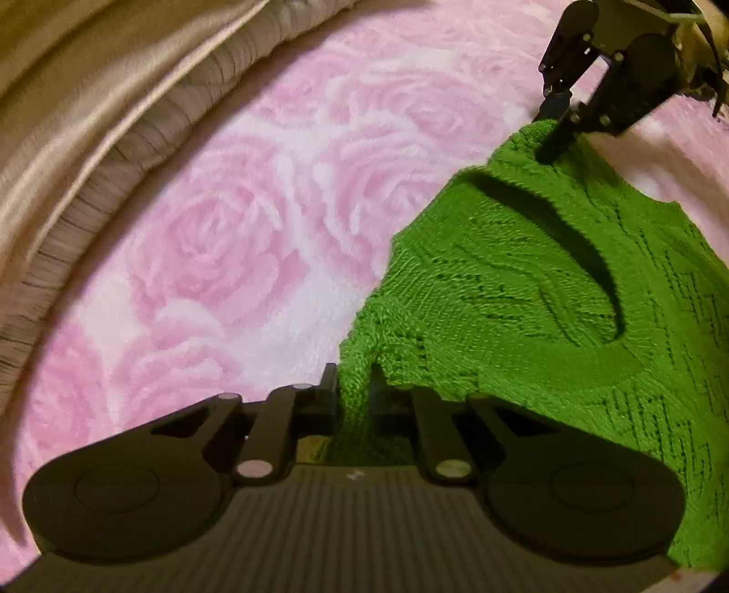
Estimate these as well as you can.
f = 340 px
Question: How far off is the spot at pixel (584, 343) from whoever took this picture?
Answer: 17.0 cm.

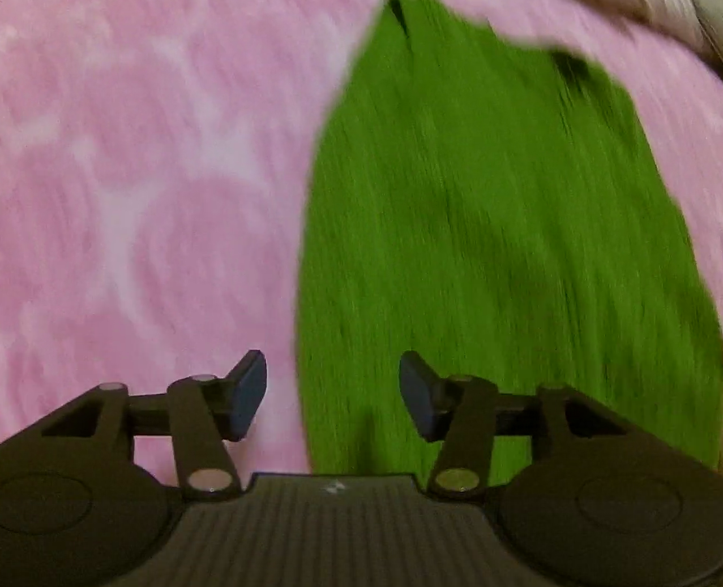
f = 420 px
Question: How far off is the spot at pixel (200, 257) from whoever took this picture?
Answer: 23.0 cm.

